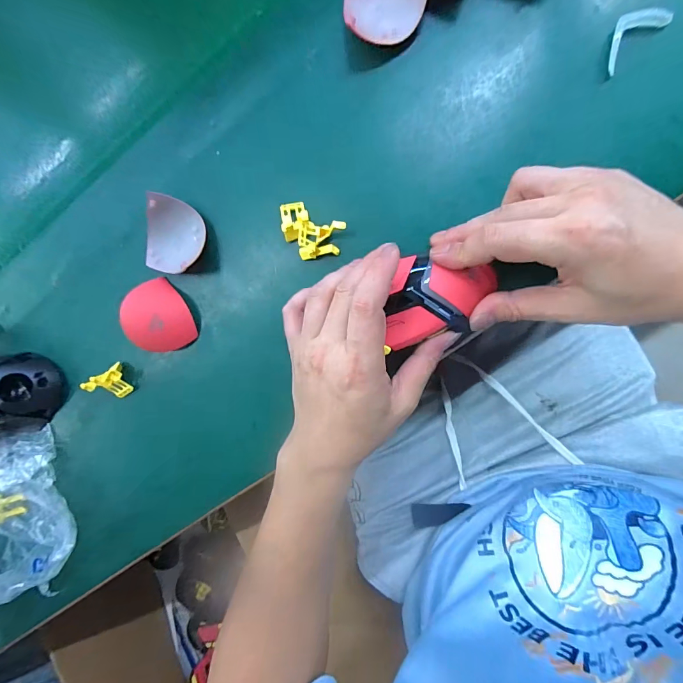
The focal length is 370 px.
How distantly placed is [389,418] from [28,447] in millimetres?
360

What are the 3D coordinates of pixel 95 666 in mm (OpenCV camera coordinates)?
(-431, 569, 646)

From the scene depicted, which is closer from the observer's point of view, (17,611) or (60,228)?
(60,228)

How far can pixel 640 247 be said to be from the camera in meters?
0.20

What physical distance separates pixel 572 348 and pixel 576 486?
0.16 metres

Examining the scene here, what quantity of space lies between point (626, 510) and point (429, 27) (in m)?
0.39

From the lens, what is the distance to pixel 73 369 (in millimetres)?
351

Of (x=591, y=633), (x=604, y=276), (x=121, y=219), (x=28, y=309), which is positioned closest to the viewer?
(x=604, y=276)

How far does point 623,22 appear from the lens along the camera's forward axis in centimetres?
25.0

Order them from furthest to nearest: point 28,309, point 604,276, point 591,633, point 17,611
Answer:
point 17,611
point 28,309
point 591,633
point 604,276

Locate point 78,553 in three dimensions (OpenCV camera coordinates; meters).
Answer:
(-0.257, 0.207, 0.360)

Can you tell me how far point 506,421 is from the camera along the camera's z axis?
40.9cm

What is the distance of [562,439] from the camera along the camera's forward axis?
382 mm

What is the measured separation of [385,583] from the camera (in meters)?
0.43

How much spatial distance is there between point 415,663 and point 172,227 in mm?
387

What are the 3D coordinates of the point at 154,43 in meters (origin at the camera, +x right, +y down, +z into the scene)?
(-0.369, -0.587, 0.726)

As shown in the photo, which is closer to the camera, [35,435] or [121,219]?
[121,219]

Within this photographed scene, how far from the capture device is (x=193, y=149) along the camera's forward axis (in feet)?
1.01

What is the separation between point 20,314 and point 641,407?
2.075 ft

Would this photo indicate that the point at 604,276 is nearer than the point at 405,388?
Yes

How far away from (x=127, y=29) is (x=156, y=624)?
1.14 meters

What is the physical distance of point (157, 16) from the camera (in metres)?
0.70

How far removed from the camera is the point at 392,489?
1.400 feet
